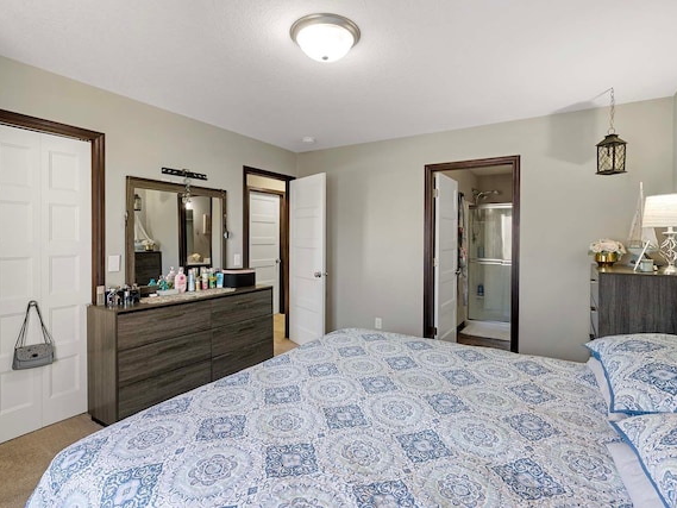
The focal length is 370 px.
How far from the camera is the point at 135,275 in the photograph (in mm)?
3000

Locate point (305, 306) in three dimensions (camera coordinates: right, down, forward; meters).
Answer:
(-0.39, 0.62, 4.35)

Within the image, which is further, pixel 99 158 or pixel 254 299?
pixel 254 299

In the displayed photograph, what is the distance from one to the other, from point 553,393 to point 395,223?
2673 mm

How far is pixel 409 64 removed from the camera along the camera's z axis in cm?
235

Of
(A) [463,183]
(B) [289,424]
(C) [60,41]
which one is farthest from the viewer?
(A) [463,183]

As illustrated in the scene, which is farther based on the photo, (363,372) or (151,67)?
(151,67)

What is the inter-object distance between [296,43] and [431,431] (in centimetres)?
201

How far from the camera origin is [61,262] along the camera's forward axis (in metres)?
2.59

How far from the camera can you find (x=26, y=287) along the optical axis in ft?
7.98

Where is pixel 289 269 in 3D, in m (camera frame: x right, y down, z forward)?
(-0.61, 0.19, 4.62)

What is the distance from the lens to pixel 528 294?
3403 millimetres

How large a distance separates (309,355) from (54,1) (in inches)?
84.4

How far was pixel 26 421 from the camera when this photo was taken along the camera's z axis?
8.00 feet

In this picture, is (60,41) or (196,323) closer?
(60,41)

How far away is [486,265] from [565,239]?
2.49m

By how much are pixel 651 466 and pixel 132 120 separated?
3519 millimetres

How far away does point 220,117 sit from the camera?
335cm

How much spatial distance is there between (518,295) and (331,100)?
7.93 ft

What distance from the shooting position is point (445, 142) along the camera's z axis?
375cm

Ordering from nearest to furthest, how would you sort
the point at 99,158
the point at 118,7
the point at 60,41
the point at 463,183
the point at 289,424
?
the point at 289,424 < the point at 118,7 < the point at 60,41 < the point at 99,158 < the point at 463,183

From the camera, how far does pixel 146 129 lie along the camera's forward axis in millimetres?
3033

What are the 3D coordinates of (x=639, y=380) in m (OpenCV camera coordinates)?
(1.07, 0.45, 1.31)
